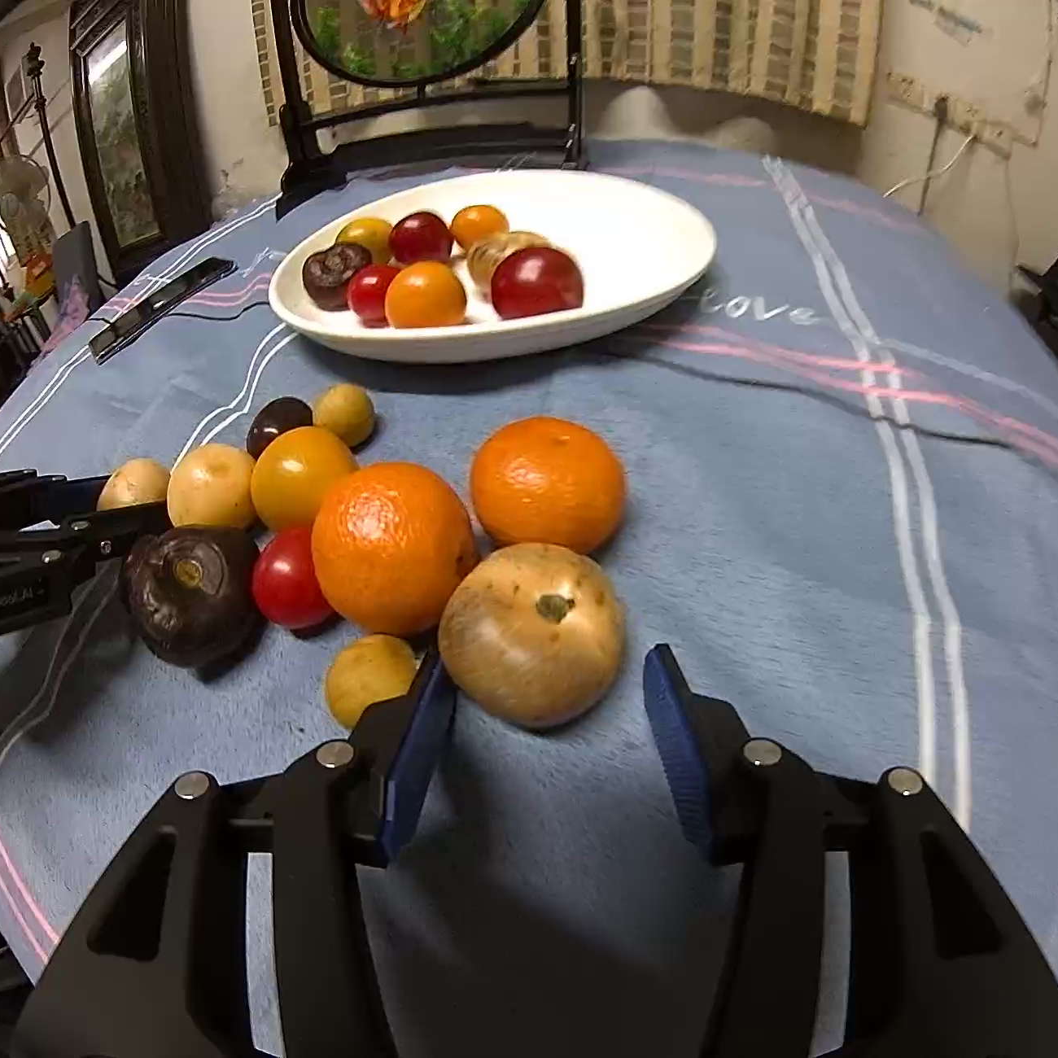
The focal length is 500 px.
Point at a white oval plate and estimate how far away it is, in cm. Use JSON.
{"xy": [639, 244], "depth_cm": 26.6}
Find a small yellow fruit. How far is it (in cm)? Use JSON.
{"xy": [373, 670], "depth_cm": 10.9}
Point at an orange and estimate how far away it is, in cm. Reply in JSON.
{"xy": [391, 531], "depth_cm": 11.2}
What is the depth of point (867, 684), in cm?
11.9
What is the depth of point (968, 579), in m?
0.133
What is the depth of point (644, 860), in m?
0.098
